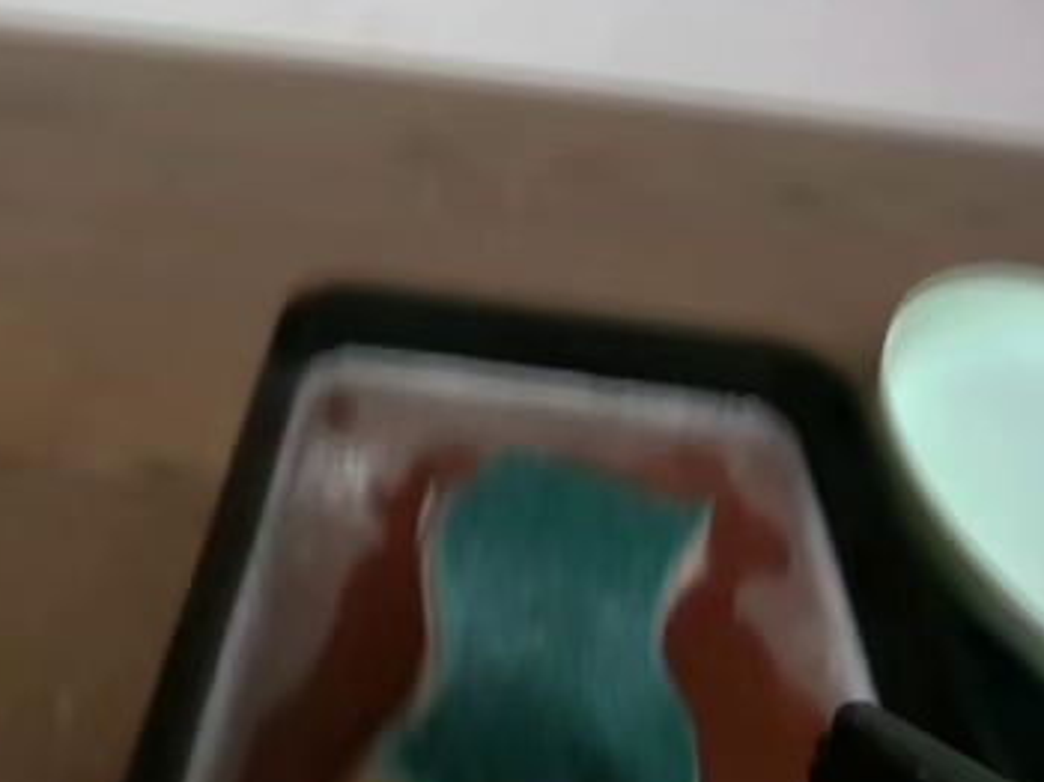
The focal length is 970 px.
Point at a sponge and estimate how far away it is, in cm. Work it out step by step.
Position in the image: (547, 655)
Endpoints: (423, 654), (693, 731)
Span in pixels = √((693 − 423)² + (731 − 654)²) = 281 px
Real span ≈ 6.7 cm
Distance = focal length × real span ÷ span in pixels = 970 × 6.7 ÷ 281 = 23.1 cm
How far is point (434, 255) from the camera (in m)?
0.43
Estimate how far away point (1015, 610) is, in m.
0.25
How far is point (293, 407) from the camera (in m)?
0.33
